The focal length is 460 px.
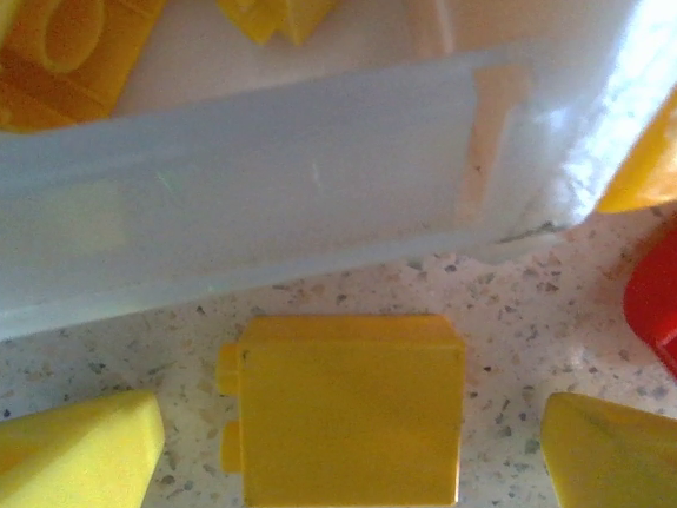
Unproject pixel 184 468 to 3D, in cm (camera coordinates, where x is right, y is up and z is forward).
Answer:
(-3.2, -4.5, 9.7)

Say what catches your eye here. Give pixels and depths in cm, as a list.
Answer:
- yellow lego (343, 410): 7.8 cm
- orange-yellow bin (674, 142): 4.3 cm
- white bin (260, 189): 4.4 cm

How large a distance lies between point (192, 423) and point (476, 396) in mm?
59

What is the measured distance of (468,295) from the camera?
3.59 inches

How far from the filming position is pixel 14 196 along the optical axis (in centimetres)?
4.2

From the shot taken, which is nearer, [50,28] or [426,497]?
[50,28]

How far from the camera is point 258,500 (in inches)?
3.18

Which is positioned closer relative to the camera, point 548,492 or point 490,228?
point 490,228

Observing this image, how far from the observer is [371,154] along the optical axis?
4.2 centimetres

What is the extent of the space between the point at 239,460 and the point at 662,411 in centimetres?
8.8

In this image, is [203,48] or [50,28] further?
[203,48]

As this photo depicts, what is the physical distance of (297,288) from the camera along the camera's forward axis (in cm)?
9.0

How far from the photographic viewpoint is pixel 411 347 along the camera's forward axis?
0.076 metres

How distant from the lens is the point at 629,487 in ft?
0.217

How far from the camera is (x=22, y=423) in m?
0.074

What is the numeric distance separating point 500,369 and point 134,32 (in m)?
0.092

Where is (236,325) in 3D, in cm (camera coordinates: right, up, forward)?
(-2.0, -1.4, 9.1)
